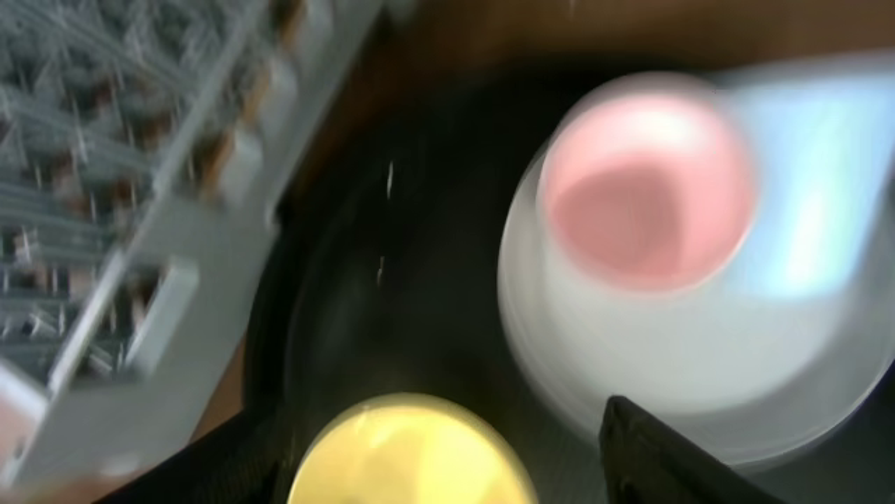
Is moving up or moving down in the wrist cam view what aims the gripper at the yellow bowl at <406, 450>?
down
How much more must the gripper move forward for its fingers to be level with the pink cup at <648, 181>?
17.1 centimeters
How far vertically does the pink cup at <648, 181> sit from the gripper's forward line, in the gripper's own frame?
0.3 centimeters up
After going 7 centimeters forward, am I still short of the yellow bowl at <406, 450>? Write 1 for yes and 0 for no.
1
Estimate the left/right move needed to align the gripper with the pink cup at <648, 181>.
11.1 centimeters right
So is the yellow bowl at <406, 450> left of the fingers, or right of them?
left
